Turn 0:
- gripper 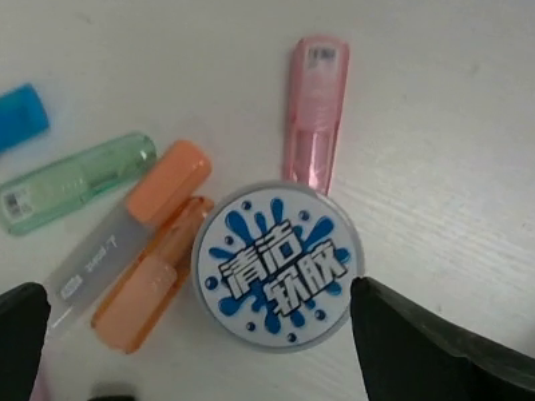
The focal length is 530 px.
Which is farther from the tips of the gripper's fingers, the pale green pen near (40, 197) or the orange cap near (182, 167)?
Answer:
pale green pen
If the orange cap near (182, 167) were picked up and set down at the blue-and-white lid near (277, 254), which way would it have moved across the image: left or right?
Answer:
right
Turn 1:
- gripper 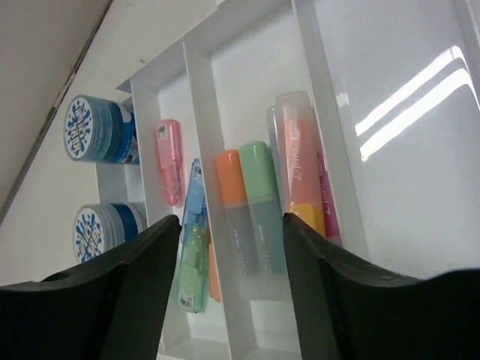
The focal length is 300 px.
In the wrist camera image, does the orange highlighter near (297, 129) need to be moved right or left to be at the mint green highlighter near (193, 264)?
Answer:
left
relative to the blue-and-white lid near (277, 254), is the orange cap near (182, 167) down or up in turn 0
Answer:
up
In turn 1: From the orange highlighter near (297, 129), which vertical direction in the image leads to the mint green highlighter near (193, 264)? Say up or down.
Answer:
down
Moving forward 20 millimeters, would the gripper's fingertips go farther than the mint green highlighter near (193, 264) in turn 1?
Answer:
No
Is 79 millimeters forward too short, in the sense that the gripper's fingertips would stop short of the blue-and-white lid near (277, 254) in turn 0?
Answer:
No
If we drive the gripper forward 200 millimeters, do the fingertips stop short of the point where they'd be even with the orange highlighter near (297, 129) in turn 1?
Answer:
No
